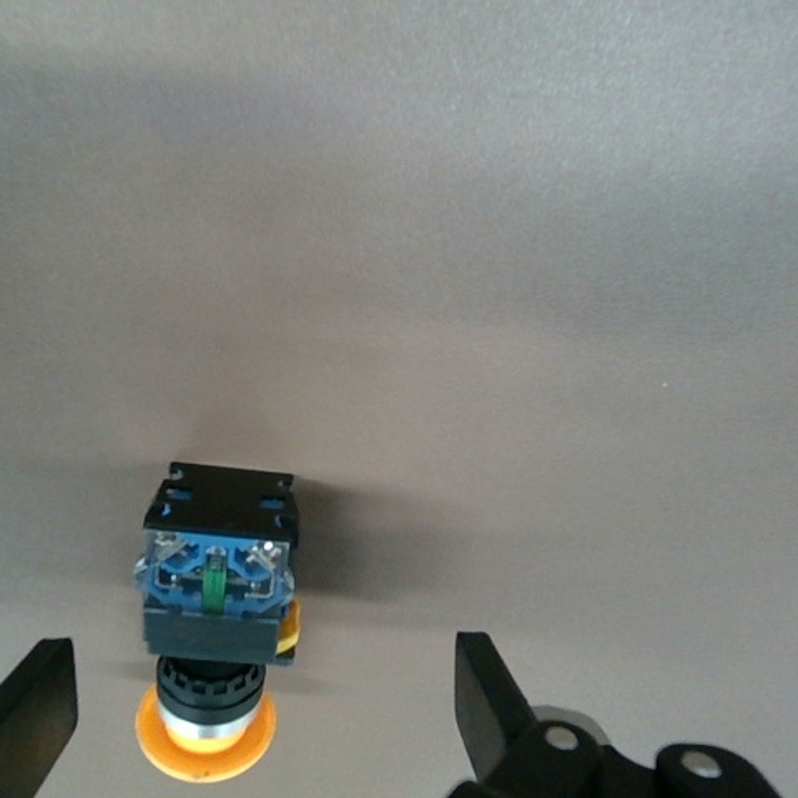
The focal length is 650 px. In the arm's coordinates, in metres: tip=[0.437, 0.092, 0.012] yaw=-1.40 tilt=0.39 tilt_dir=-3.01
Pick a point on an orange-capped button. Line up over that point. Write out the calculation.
Orange-capped button: pixel (213, 634)
Going straight down, the gripper lands at: (269, 650)
Gap right in the image ≈ -0.012 m
Gap up in the image ≈ 0.012 m
Image right, in the arm's axes = (cos(yaw), sin(yaw)) = (cos(-1.40), sin(-1.40)) = (0.170, -0.985)
Image up, in the arm's axes = (-sin(yaw), cos(yaw)) = (0.985, 0.170)
Move = gap right × image right + gap up × image up = -0.012 × (0.170, -0.985) + 0.012 × (0.985, 0.170) = (0.010, 0.014) m
Target = tip + move = (0.437, 0.092) + (0.010, 0.014) = (0.447, 0.106) m
Length of the move = √(0.010² + 0.014²) = 0.017 m
Lined up before moving (within 0.02 m)? 0.017 < 0.02, so yes
